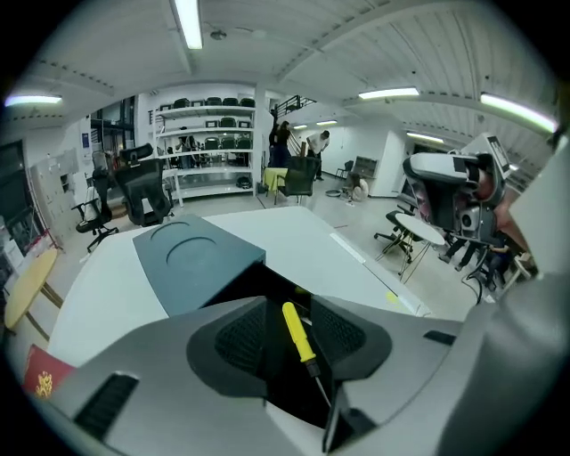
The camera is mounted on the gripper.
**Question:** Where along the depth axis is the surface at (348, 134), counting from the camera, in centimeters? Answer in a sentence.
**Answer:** The camera is separated from the surface at (348, 134) by 427.6 cm.

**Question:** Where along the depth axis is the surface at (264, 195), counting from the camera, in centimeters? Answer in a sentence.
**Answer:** The camera is separated from the surface at (264, 195) by 317.7 cm.

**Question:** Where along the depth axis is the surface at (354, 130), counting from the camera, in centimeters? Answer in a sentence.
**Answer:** The camera is separated from the surface at (354, 130) by 400.6 cm.

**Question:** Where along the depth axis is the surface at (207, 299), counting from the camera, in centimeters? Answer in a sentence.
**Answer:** The camera is separated from the surface at (207, 299) by 12.8 cm.

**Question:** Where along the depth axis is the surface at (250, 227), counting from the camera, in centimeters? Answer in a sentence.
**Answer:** The camera is separated from the surface at (250, 227) by 40.7 cm.

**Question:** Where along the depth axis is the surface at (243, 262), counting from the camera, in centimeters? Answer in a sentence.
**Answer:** The camera is separated from the surface at (243, 262) by 18.1 cm.

